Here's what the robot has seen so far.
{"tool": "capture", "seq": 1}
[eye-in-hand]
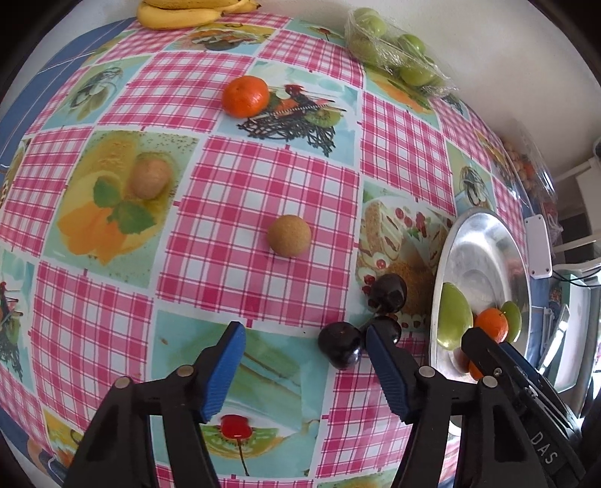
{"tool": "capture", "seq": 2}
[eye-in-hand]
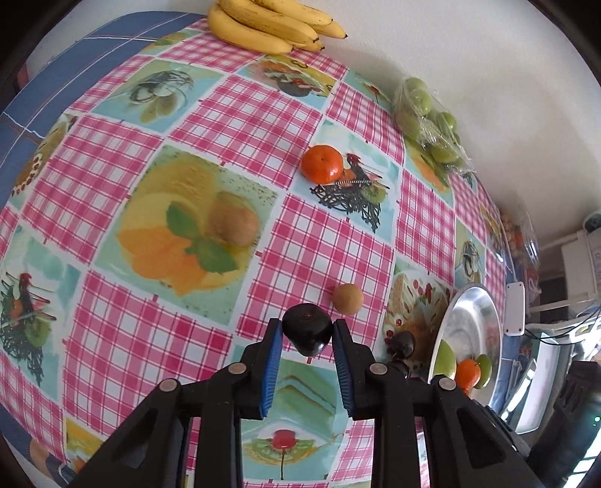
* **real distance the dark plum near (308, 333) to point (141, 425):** 0.09 metres
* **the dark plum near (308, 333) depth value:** 0.12 metres
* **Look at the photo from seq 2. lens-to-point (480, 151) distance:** 0.36 metres
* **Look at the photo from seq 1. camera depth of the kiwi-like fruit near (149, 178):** 0.11 metres
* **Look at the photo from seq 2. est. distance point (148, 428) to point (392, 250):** 0.24 metres
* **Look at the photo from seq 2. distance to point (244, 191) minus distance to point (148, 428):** 0.13 metres
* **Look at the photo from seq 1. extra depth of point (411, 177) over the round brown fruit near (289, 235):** 0.07 metres
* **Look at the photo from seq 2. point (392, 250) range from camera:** 0.23 metres
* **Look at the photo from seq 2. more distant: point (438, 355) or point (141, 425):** Point (438, 355)
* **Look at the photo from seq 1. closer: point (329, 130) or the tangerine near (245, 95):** The tangerine near (245, 95)
